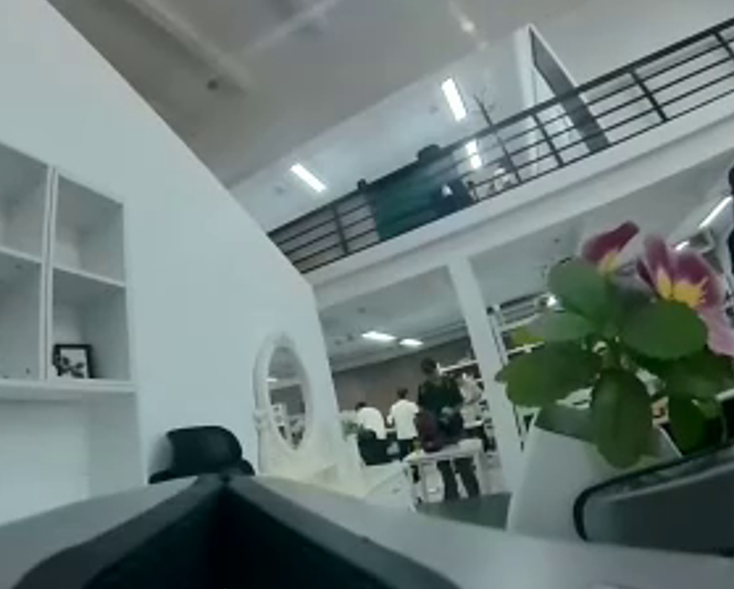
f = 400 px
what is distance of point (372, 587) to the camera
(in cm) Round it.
6
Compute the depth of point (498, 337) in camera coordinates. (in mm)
4044
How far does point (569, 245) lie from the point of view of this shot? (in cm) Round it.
533
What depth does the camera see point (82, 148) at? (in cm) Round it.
123
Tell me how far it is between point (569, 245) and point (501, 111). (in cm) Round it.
207
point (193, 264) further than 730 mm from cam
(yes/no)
yes
